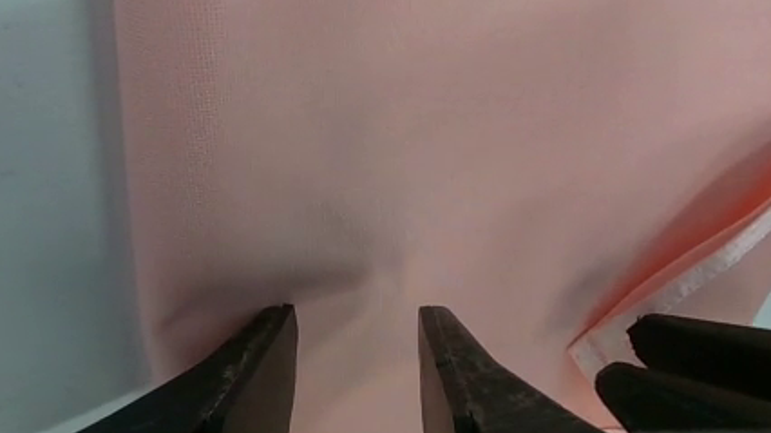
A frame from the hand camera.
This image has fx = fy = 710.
Question: Is the robot's tool lined up with the cloth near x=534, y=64, allowing 1.5 inches of error?
A. No
B. Yes
Answer: A

Question: How far to go forward till I'm level with the cloth?
A. 1.7 inches
B. 2.7 inches
Answer: A

